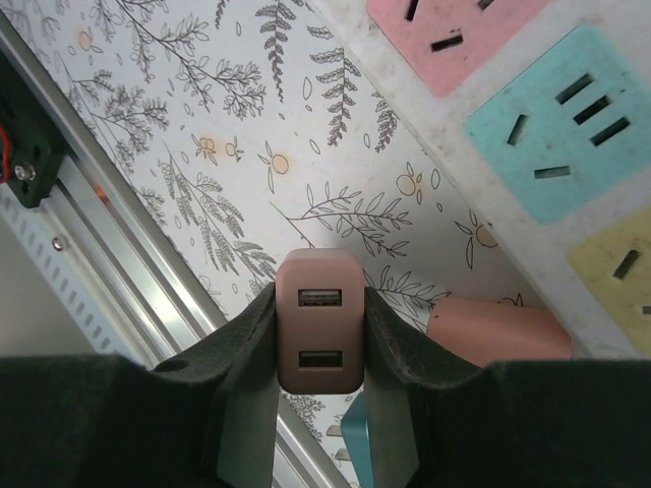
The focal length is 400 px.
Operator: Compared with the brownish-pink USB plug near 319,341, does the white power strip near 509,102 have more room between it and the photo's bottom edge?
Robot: Yes.
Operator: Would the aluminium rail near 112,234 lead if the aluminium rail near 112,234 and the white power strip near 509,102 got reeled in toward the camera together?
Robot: No.
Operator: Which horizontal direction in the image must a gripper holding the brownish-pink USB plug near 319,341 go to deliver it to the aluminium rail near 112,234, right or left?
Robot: Left.
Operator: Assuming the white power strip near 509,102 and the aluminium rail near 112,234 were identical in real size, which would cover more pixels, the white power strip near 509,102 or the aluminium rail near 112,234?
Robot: The white power strip.
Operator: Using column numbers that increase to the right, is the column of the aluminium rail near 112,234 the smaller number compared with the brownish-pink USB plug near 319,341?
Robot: Yes.
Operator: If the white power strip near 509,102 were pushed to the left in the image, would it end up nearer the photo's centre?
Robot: Yes.
